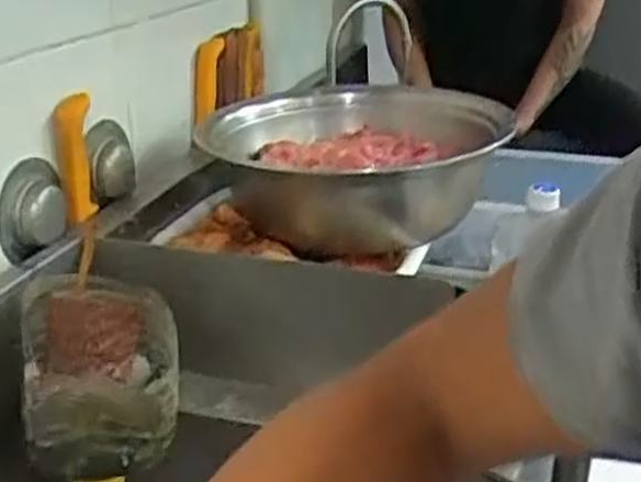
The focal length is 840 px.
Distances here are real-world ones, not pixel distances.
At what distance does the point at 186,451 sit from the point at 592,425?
0.657m

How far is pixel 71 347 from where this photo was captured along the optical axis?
2.454 feet

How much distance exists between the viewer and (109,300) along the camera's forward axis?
76.2 cm

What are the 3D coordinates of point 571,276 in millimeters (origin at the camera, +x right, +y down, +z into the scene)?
(100, 14, 330)

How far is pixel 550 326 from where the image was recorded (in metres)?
0.327

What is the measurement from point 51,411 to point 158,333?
0.116 meters

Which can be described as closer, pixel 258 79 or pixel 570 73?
pixel 258 79

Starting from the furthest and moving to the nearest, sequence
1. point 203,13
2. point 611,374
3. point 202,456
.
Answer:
point 203,13 > point 202,456 > point 611,374

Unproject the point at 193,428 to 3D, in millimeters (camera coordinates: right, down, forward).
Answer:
(-134, 199, 888)

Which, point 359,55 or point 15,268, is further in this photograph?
point 359,55

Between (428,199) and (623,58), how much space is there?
1.106 m

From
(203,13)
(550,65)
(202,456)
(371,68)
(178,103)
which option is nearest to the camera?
(202,456)

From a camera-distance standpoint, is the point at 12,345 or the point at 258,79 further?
the point at 258,79

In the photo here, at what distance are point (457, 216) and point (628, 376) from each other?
662mm

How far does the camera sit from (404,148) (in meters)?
1.019

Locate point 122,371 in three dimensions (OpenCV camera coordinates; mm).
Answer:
(-176, 116, 748)

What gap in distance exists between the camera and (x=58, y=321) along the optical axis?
0.748 meters

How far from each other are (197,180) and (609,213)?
713 mm

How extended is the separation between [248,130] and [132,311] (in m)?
0.359

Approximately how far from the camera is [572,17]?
5.066ft

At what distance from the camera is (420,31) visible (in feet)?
4.366

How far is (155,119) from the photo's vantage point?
1069 millimetres

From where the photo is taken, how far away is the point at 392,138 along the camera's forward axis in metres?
1.046
